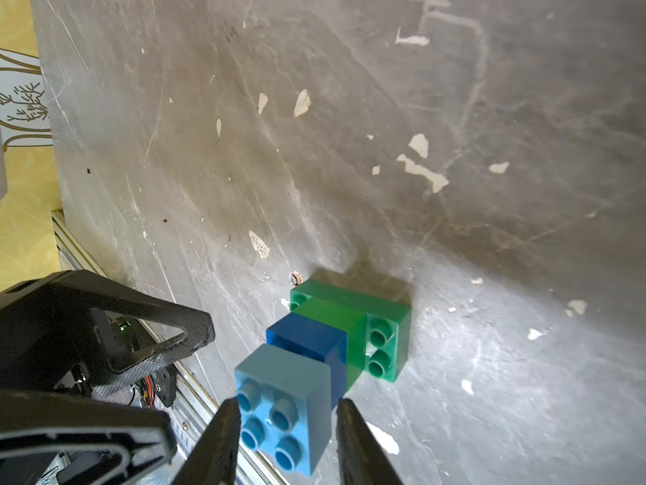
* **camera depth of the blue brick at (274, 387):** 93 mm
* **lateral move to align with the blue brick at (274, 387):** left by 3 mm
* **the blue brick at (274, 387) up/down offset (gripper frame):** up by 10 mm
